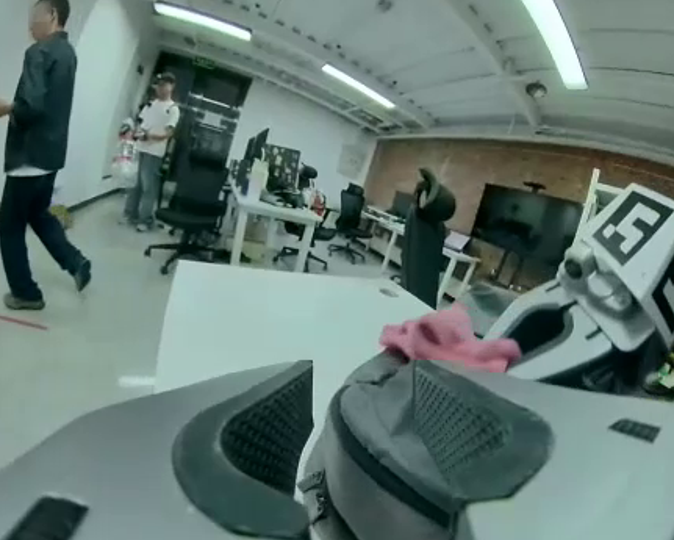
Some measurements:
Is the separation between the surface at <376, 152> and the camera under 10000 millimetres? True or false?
True.
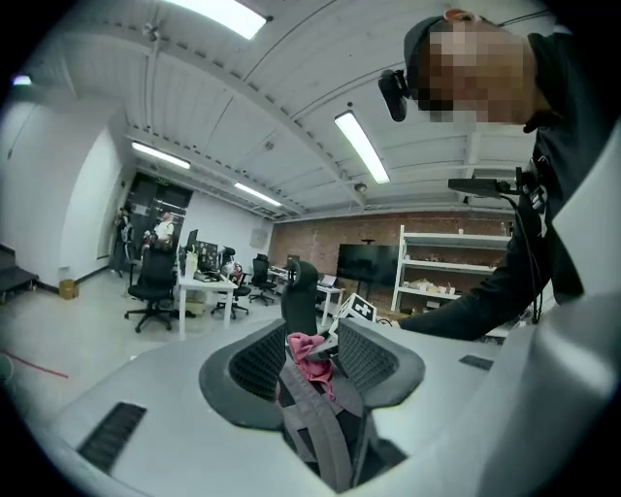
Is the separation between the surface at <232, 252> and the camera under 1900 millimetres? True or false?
False.
